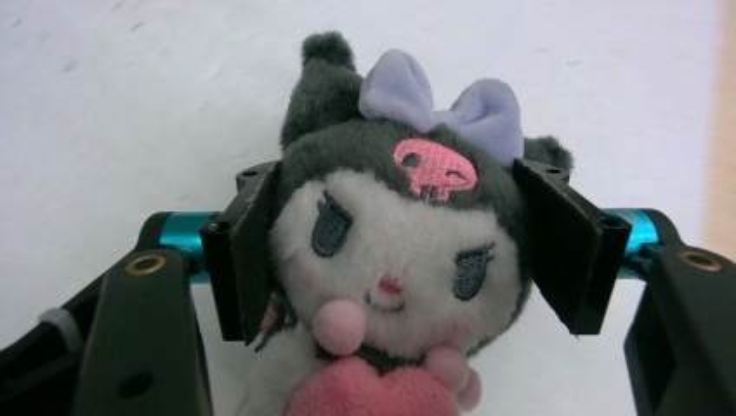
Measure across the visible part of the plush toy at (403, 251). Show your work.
Physical size ≈ 6.1 cm
Endpoints: (274, 219), (530, 283)
Size in the image = √((530 − 274)² + (283 − 219)²) = 264 px
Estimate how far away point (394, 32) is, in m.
0.188
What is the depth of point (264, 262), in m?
0.085
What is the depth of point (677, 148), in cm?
19.0
